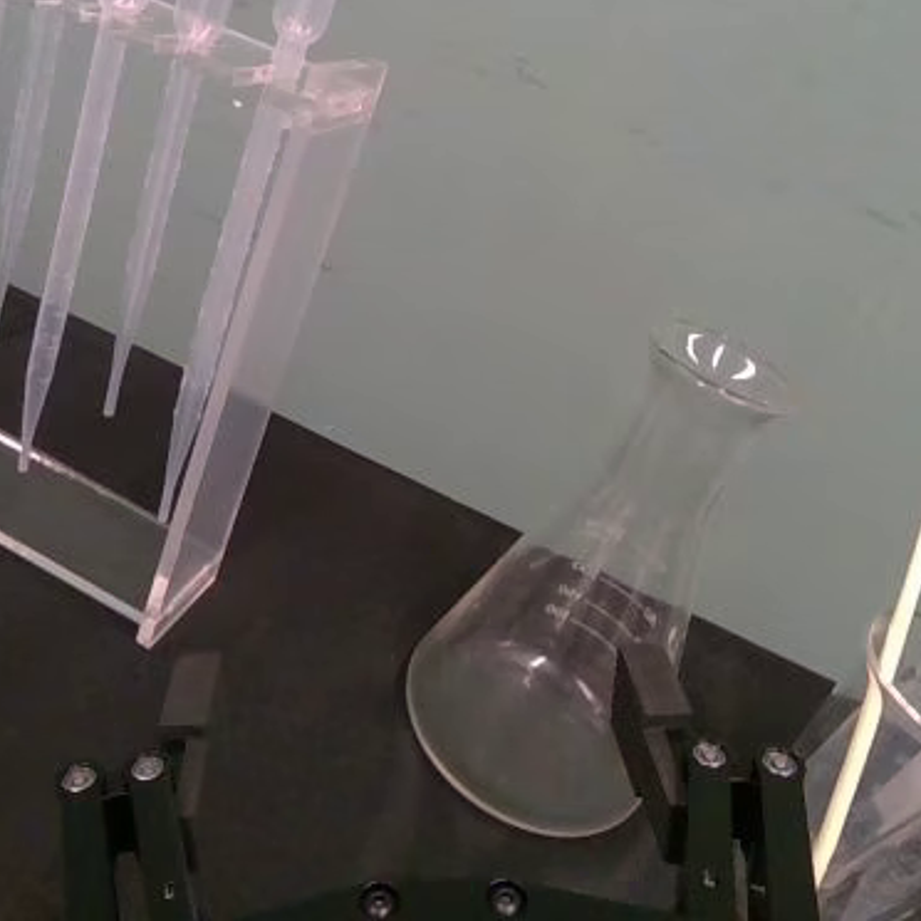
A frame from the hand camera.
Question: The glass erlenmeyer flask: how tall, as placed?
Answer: Its top is 14.6 centimetres up.

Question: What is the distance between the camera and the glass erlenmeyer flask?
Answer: Its depth is about 29.2 centimetres.

